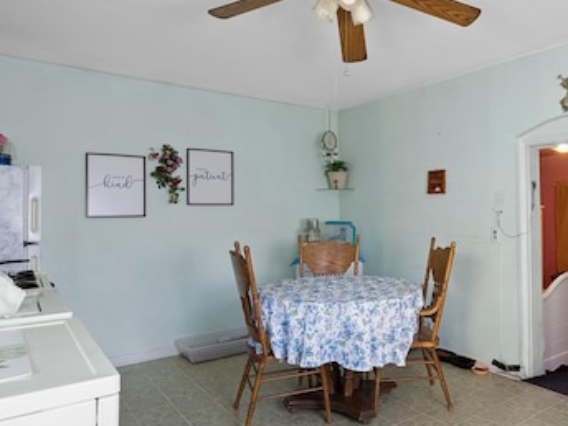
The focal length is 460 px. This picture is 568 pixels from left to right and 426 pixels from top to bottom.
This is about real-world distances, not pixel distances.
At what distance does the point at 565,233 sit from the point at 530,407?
3.65 m

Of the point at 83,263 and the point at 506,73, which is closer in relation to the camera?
the point at 506,73

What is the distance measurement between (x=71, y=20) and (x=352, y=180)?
2.85 meters

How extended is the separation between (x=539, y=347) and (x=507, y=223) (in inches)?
39.0

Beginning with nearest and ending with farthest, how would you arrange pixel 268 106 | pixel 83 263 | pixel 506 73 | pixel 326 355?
pixel 326 355, pixel 506 73, pixel 83 263, pixel 268 106

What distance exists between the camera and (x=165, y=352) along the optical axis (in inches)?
168

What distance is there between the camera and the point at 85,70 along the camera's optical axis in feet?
13.3

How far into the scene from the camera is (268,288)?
300cm

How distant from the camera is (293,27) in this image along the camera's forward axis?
299cm

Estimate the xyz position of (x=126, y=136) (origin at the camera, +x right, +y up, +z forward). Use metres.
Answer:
(-1.26, 0.63, 4.19)

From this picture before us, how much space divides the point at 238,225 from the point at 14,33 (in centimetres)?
220

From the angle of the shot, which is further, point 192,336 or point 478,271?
point 192,336

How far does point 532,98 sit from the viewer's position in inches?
121

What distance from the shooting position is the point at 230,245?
4.59 meters

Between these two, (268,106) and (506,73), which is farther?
(268,106)

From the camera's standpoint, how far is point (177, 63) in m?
3.84

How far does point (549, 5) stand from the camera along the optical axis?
239 centimetres

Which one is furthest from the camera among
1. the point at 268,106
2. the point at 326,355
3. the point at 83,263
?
the point at 268,106

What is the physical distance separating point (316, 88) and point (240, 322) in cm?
238

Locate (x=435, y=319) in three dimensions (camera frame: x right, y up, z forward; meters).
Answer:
(0.98, -0.69, 2.79)

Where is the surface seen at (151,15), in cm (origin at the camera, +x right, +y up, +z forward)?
(-75, 117, 297)

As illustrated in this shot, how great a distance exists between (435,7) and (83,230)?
10.5 feet

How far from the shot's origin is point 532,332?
10.3 feet
